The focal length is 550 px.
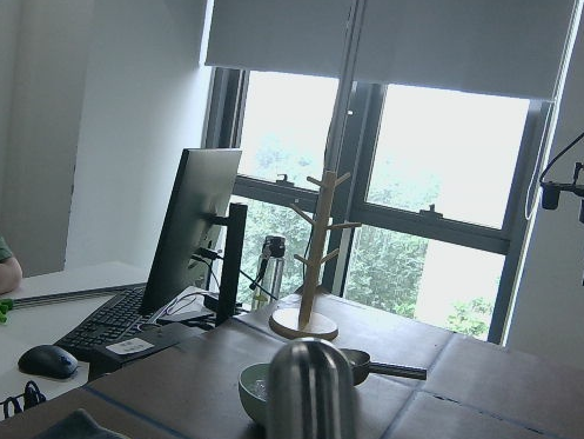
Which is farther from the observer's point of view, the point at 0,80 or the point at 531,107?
the point at 531,107

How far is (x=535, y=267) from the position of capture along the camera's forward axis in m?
2.313

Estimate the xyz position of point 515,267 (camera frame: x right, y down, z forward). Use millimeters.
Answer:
(1059, 229, 2631)

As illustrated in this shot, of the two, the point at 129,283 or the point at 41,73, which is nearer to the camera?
the point at 129,283

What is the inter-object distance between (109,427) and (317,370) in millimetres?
635

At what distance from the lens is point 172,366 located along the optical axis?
90.0cm

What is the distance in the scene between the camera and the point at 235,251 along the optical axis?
4.080ft

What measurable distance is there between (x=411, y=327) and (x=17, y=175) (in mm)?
1989

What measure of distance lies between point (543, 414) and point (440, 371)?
19.4cm

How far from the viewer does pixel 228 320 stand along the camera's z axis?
3.792ft

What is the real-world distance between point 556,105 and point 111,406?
2.222m

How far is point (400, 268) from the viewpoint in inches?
116.42

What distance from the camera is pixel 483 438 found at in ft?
2.761

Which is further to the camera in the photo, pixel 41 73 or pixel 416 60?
pixel 416 60

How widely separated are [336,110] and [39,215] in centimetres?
163.7

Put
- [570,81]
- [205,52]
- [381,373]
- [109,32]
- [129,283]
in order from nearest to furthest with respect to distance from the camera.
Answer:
[381,373]
[129,283]
[570,81]
[109,32]
[205,52]

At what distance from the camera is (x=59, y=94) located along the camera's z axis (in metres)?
2.359

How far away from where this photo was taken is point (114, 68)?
2458 millimetres

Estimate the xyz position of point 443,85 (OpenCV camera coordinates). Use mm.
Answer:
(699, -619, 2542)

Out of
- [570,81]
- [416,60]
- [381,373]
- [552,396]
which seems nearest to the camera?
[381,373]

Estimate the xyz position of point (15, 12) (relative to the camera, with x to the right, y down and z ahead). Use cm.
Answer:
(-121.9, -91.4, 236.6)

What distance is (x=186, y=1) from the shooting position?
283.5 cm

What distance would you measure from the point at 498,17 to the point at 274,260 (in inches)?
67.07
